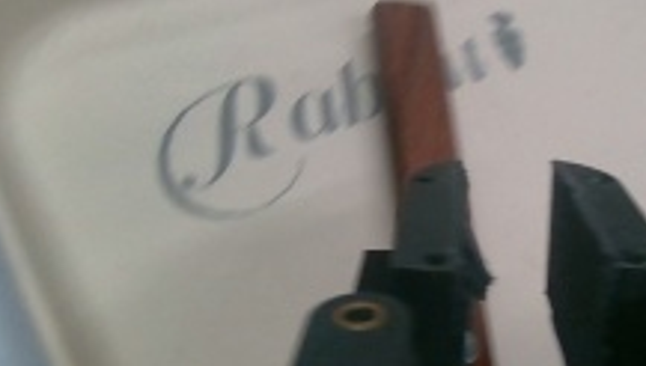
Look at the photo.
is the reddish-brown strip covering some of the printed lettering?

yes, it hides part of the printed word.

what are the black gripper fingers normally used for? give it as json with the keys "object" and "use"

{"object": "gripper fingers", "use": "grasping and holding things"}

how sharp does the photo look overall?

soft and a bit blurry

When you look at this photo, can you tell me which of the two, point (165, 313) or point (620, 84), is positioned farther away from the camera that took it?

point (620, 84)

